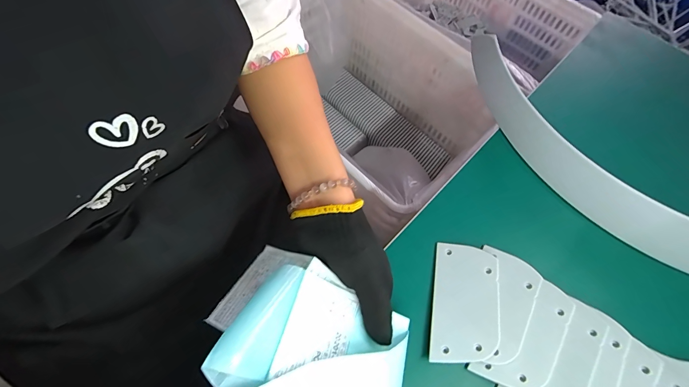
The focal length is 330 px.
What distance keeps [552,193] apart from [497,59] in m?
0.196

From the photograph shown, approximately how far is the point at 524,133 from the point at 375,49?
1.807 feet

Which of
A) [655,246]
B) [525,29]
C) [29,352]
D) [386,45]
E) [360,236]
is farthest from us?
[525,29]

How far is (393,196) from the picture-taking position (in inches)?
22.51

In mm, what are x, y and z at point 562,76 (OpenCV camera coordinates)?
(395, -212, 605)

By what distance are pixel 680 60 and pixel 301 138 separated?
610 mm

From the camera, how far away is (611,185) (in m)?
0.375

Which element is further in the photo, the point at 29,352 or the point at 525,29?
the point at 525,29

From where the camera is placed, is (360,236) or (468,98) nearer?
(360,236)

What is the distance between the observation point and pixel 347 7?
85.5 centimetres

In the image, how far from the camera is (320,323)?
0.268m

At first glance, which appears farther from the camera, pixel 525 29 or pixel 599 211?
pixel 525 29

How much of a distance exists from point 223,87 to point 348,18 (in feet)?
2.405

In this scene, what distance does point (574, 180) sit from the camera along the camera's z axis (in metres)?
0.395

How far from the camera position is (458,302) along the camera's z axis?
34.2 centimetres

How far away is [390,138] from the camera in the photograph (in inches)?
37.17

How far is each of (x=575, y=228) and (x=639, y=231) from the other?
0.198 feet

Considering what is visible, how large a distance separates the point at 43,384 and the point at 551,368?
48.7cm

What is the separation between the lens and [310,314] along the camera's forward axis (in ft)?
0.865

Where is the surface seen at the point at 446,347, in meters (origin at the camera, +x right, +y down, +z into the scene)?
(0.098, 0.148, 0.320)

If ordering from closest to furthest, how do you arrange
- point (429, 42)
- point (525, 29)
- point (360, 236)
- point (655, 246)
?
point (360, 236), point (655, 246), point (429, 42), point (525, 29)

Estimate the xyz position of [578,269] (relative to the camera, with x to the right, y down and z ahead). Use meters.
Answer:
(0.289, 0.094, 0.411)

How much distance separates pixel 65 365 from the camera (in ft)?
1.040
